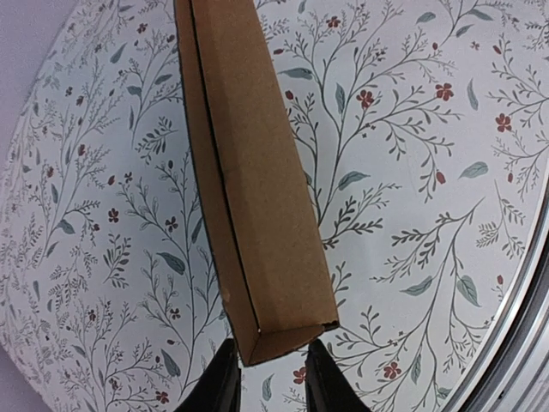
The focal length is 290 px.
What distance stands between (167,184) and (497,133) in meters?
0.31

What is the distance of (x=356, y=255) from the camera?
0.22 metres

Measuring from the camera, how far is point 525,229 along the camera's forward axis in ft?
0.61

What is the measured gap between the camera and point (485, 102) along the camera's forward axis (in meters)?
0.20

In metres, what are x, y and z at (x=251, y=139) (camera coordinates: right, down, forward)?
(-0.008, -0.023, 0.108)

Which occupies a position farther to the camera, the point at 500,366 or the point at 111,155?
the point at 111,155

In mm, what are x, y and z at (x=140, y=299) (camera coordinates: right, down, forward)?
(-136, 102, 270)

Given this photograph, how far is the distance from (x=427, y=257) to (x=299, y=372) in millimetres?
146

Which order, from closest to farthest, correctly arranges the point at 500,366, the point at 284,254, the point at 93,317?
1. the point at 284,254
2. the point at 500,366
3. the point at 93,317

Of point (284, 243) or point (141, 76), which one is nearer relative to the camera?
point (284, 243)

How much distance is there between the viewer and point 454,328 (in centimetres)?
19.8

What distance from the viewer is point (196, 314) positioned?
0.832ft

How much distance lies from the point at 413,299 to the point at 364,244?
0.204ft

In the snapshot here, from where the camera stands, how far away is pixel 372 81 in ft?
0.76

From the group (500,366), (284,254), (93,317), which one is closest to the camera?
(284,254)

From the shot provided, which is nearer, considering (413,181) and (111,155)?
(413,181)

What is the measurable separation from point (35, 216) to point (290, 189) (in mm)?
414

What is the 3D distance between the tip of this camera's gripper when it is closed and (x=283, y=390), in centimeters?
18.0

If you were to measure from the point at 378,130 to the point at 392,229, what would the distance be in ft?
0.27

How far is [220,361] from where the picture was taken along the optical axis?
76 millimetres

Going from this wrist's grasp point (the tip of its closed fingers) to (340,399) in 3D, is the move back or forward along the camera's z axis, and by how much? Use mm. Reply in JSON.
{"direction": "back", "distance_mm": 33}

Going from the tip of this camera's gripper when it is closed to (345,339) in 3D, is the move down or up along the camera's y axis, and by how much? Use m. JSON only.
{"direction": "down", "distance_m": 0.062}

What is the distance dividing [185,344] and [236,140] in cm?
23.0

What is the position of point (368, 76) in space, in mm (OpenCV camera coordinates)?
(84, -109, 232)

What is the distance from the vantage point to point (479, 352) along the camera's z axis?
0.617 feet

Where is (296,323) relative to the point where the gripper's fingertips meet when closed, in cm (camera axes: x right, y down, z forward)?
(0.9, -0.7, 1.0)

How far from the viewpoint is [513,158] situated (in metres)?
0.19
